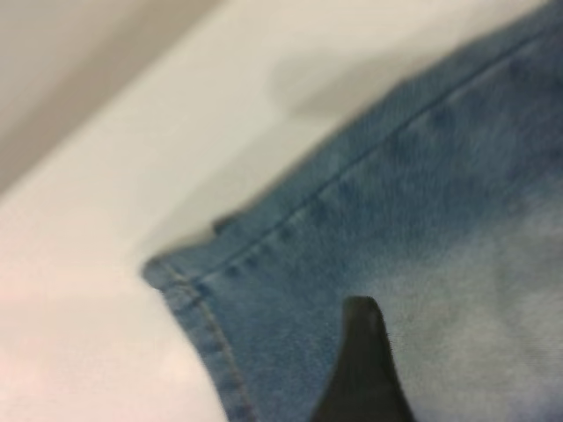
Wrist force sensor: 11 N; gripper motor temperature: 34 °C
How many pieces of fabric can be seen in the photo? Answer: There is one piece of fabric.
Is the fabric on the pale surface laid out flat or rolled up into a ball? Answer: Laid out flat
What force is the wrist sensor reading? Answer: 11 N
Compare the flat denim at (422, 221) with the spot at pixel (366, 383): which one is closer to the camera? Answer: the spot at pixel (366, 383)
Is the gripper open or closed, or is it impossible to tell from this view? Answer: Can't tell from this view
